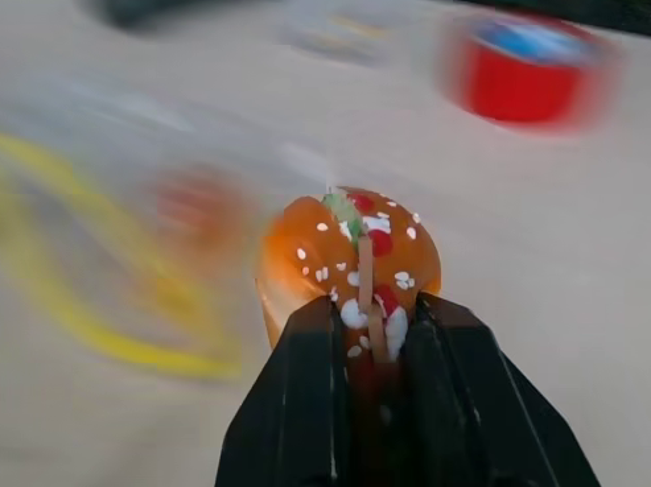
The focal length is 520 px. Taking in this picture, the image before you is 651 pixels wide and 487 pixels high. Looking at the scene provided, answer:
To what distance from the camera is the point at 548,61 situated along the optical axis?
369 millimetres

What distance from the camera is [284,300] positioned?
3.70 inches

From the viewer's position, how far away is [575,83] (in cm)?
37.4

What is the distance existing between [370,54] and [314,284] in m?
0.419

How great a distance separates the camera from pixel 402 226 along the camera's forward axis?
9.5 cm

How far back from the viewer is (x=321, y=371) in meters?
0.066

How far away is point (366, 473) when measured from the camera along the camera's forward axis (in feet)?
0.235

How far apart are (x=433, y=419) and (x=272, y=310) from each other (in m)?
0.044

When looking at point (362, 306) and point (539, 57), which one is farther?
point (539, 57)

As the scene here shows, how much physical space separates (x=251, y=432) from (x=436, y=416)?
0.89 inches

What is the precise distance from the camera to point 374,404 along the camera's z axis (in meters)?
0.074

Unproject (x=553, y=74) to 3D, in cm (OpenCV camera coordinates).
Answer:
(16.0, -11.8, 36.7)

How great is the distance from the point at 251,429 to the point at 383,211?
4.8cm

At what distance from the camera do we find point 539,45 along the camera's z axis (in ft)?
1.308

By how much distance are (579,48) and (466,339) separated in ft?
1.293

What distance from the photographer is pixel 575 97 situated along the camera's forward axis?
38.2 cm

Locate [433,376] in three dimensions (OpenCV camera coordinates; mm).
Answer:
(14, 17, 66)

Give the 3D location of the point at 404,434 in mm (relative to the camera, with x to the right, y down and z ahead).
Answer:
(11, 27, 72)
